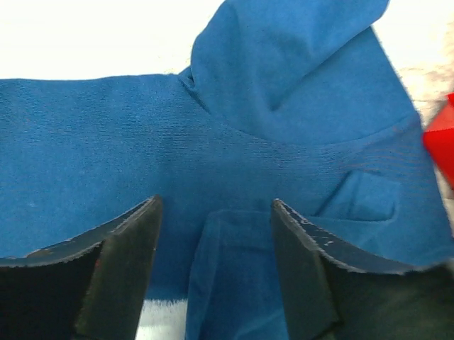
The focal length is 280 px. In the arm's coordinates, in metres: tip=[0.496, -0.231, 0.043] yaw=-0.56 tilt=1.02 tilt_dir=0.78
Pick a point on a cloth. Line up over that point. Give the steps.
Cloth: pixel (199, 136)
Spot straight below the gripper: (204, 204)
Gap right in the picture ≈ -0.004 m
Gap up in the picture ≈ 0.041 m
Picture right, in the arm's axes = (cos(yaw), sin(yaw)) = (cos(-0.56), sin(-0.56)) = (0.847, -0.531)
Picture up, in the arm's axes = (-sin(yaw), cos(yaw)) = (0.531, 0.847)
Move = gap right * picture right + gap up * picture up = -0.004 * (0.847, -0.531) + 0.041 * (0.531, 0.847) = (0.018, 0.037) m
New position = tip + move = (0.496, -0.231) + (0.018, 0.037) = (0.514, -0.194) m
Distance to move = sqrt(0.018^2 + 0.037^2) = 0.041 m
Lined up before the move (within 0.02 m)? 0.041 >= 0.02, so no
